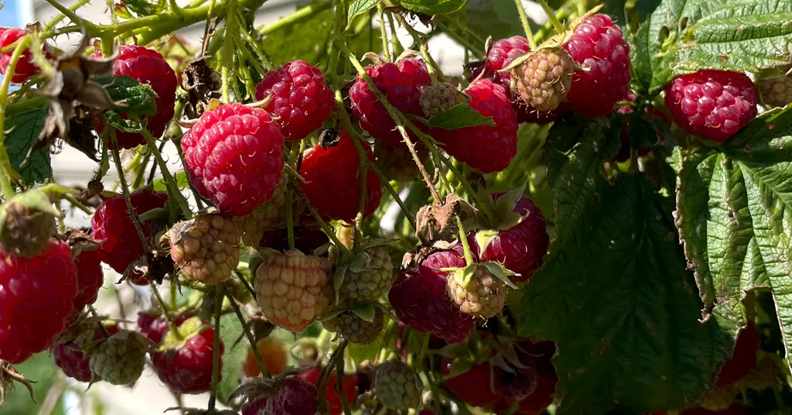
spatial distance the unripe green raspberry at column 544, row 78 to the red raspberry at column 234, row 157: 3 inches.
